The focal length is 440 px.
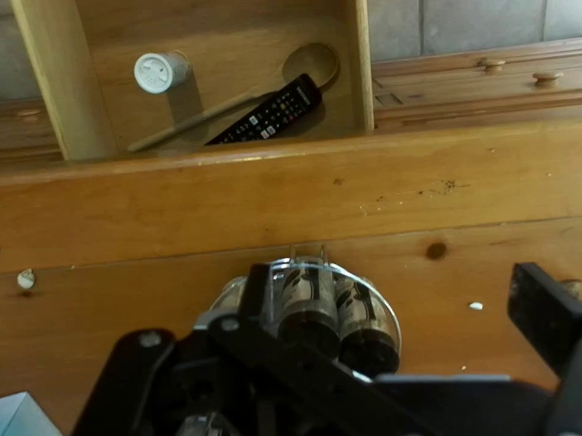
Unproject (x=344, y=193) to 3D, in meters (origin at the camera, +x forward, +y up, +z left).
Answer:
(0.371, 0.021, -0.045)

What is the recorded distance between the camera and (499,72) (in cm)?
81.3

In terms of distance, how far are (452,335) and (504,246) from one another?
0.343 feet

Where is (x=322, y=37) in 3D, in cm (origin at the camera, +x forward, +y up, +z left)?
(54.7, 22.2, -3.9)

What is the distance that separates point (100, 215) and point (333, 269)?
20.1 centimetres

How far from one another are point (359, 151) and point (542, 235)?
185 millimetres

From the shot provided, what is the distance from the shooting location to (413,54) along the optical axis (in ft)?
3.730

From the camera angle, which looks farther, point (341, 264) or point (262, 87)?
point (262, 87)

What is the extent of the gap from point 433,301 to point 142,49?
45.5 cm

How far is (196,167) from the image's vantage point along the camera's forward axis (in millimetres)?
364

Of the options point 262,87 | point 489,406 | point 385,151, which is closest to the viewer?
point 489,406

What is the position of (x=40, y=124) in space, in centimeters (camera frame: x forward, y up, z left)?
(82.5, 16.9, 45.1)

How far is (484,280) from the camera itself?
40.7cm

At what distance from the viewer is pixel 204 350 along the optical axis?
11.4 cm

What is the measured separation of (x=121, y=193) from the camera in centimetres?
37.4

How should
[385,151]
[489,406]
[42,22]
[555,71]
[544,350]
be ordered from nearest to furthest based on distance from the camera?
[489,406]
[544,350]
[385,151]
[42,22]
[555,71]

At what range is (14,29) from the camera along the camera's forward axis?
1.094 meters

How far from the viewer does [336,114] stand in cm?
57.8

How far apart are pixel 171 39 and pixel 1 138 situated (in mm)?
388

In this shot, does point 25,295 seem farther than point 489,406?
Yes

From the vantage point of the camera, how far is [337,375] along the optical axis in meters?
0.088

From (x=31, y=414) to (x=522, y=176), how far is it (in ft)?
1.720

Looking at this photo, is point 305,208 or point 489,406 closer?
point 489,406
